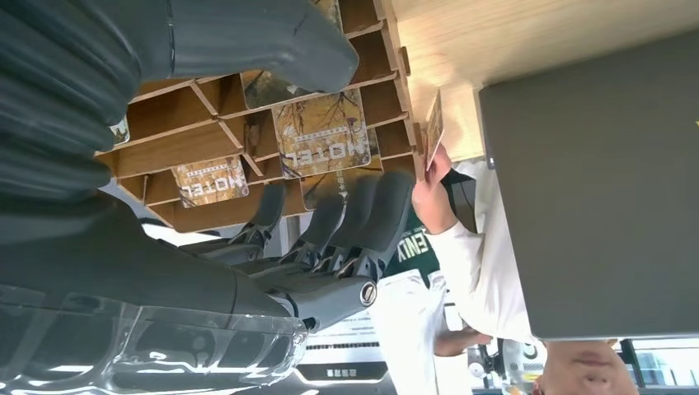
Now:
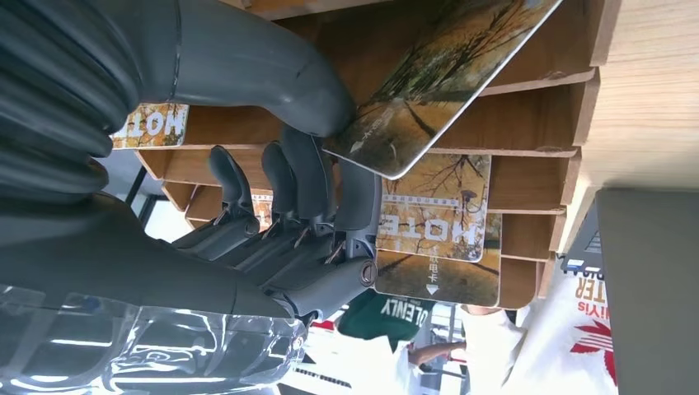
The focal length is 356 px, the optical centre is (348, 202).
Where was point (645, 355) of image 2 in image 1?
[524, 201]
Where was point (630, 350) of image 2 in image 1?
[514, 201]
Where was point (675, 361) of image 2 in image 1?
[542, 198]
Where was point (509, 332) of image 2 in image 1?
[468, 239]
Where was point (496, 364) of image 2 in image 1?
[466, 270]
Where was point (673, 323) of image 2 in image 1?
[540, 172]
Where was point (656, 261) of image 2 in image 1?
[525, 131]
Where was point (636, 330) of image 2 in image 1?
[517, 186]
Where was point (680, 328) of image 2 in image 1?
[544, 174]
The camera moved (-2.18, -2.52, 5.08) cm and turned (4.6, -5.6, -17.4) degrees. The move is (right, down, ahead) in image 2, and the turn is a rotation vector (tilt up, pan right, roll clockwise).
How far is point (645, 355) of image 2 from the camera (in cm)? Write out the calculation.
In image 1: (524, 201)
Lens distortion: small
Corrected for the turn = (524, 201) rotated by (-4.6, 5.6, 17.4) degrees = (558, 292)
Shift in x = 558 - 645 = -87 px
Pixels from centre = 558 - 348 = 210 px
Depth = (focal length * move right - pixels from centre * move ahead) / shift = (356 * (-2.18) - 210 * 5.08) / (-87) = (-776.08 - 1066.8) / (-87) = -1842.88 / (-87) = 21.2 cm
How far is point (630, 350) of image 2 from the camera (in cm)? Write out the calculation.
In image 1: (514, 201)
Lens distortion: small
Corrected for the turn = (514, 201) rotated by (-4.6, 5.6, 17.4) degrees = (547, 288)
Shift in x = 547 - 630 = -83 px
Pixels from centre = 547 - 348 = 199 px
Depth = (focal length * move right - pixels from centre * move ahead) / shift = (356 * (-2.18) - 199 * 5.08) / (-83) = (-776.08 - 1010.92) / (-83) = -1787 / (-83) = 21.5 cm
